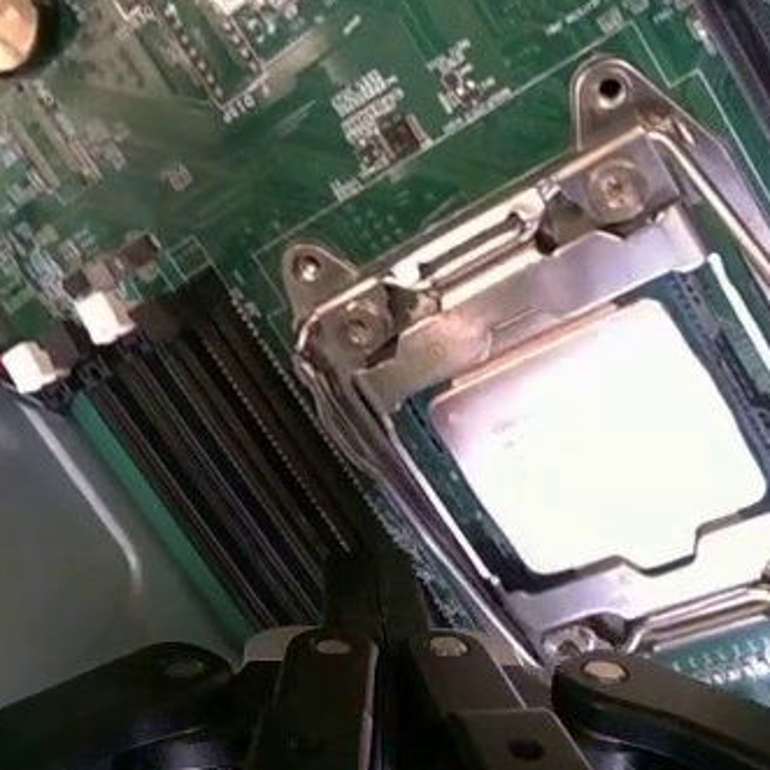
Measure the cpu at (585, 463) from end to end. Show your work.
True size ≈ 4.3 cm
Opposite edges: (488, 516), (719, 391)
Apparent size = √((719 - 488)² + (516 - 391)²) = 263 px
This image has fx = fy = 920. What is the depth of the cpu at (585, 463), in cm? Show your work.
Distance from the camera = focal length × true size / apparent size = 920 × 4.3 / 263 = 15.0 cm
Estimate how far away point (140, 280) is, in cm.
17.4
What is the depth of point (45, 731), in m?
0.092
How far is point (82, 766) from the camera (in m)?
0.090
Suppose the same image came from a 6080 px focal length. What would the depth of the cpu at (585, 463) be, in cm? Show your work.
Distance from the camera = focal length × true size / apparent size = 6080 × 4.3 / 263 = 99.4 cm
